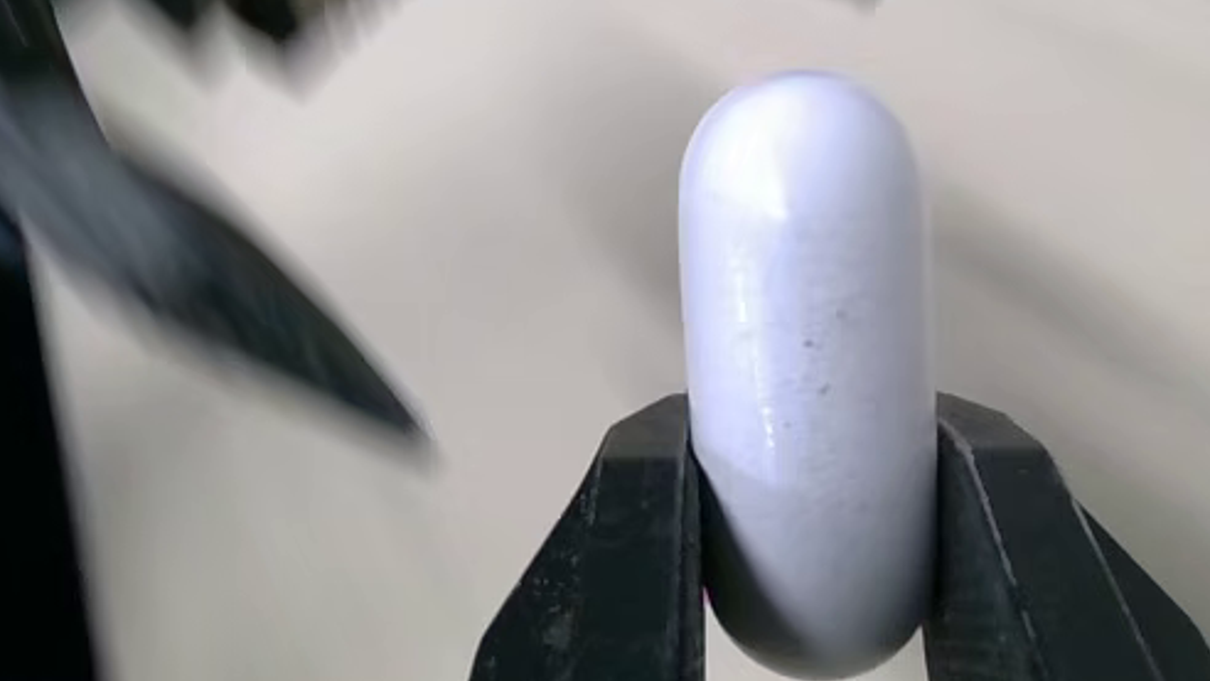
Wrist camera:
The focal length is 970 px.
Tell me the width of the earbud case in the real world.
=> 2.0 centimeters
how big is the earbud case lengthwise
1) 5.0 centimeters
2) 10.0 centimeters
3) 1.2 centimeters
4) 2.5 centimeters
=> 1
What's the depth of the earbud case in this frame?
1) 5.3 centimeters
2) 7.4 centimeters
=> 2
